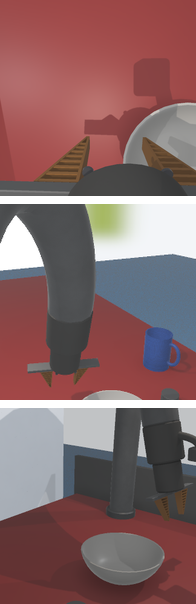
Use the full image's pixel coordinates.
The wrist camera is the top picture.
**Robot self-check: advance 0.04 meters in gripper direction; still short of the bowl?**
yes

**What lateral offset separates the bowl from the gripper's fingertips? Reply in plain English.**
The lateral offset of the bowl from the gripper fingertips is 0.127 meters right.

